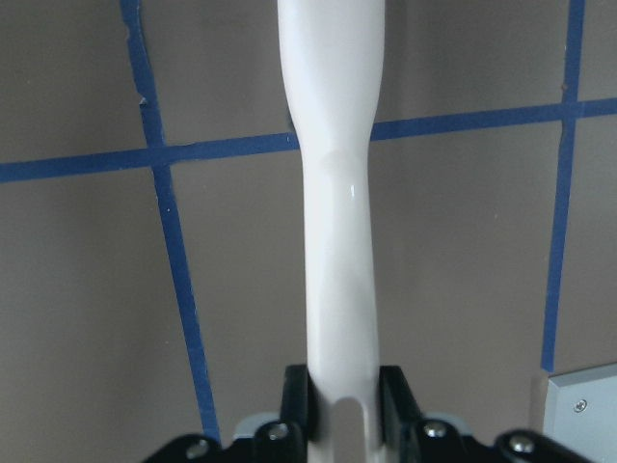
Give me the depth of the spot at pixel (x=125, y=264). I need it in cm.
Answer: ~25.6 centimetres
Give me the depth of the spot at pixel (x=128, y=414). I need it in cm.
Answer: ~28.4 centimetres
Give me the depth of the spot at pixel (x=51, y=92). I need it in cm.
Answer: ~22.6 centimetres
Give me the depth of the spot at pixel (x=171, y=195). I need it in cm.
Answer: ~24.9 centimetres
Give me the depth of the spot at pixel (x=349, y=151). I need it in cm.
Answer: ~13.6 centimetres
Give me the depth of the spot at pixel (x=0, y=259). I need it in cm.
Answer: ~24.5 centimetres
